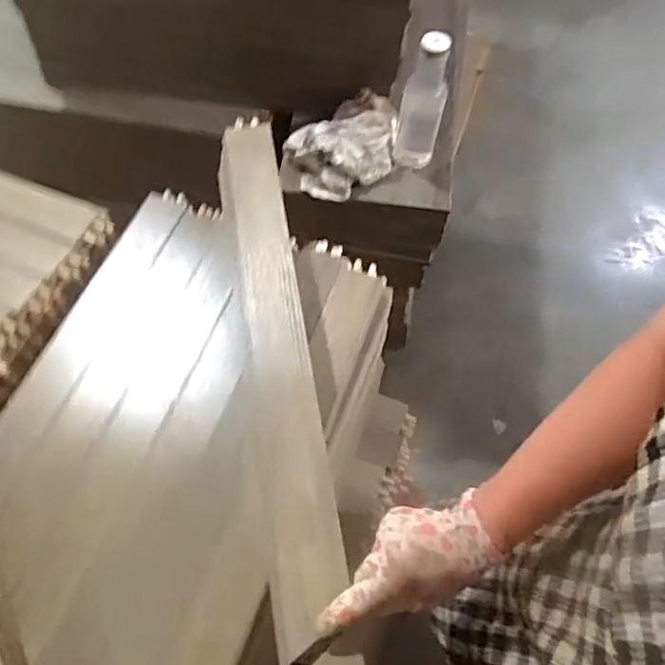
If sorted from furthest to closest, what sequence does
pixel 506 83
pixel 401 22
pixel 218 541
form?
pixel 506 83
pixel 401 22
pixel 218 541

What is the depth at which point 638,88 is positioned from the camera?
189.7 cm

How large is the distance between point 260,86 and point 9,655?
2.807 feet

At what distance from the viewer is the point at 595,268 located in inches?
59.22

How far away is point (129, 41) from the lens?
928 millimetres

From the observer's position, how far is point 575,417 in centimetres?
43.9

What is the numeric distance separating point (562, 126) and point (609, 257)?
1.908ft

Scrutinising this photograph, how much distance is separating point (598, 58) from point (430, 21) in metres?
0.900

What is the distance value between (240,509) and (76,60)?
30.25 inches

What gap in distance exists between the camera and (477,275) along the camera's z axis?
146.2 cm

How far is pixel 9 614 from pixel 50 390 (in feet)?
0.780

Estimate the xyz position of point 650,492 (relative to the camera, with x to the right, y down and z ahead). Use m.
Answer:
(0.158, 0.079, 0.298)

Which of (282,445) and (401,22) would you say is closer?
(282,445)

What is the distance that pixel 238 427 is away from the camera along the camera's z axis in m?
0.660

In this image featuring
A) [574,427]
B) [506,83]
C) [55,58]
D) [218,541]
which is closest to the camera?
[574,427]

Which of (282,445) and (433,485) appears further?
(433,485)

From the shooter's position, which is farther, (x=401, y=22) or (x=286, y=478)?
(x=401, y=22)

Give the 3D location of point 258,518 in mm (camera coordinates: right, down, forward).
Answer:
(-77, 194, 627)

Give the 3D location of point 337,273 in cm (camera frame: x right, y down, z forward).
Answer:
(0.7, -7.5, 75.5)

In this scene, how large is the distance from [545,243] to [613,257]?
16.8 centimetres

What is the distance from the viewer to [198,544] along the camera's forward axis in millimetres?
608

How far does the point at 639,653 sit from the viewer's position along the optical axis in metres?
0.282

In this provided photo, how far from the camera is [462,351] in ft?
4.847
